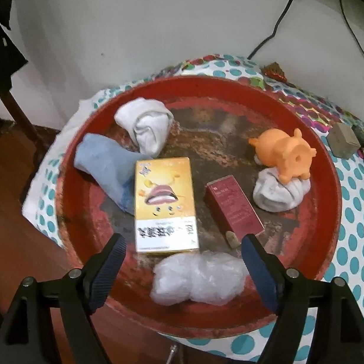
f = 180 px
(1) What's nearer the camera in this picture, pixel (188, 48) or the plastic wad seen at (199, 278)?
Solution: the plastic wad seen at (199, 278)
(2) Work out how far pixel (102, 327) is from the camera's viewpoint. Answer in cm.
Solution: ~57 cm
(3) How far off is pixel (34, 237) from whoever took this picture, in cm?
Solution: ~77 cm
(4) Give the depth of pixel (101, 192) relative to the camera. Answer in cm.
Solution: ~20 cm
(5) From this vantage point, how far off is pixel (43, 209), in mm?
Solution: ~317 mm
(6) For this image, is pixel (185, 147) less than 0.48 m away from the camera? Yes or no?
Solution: yes
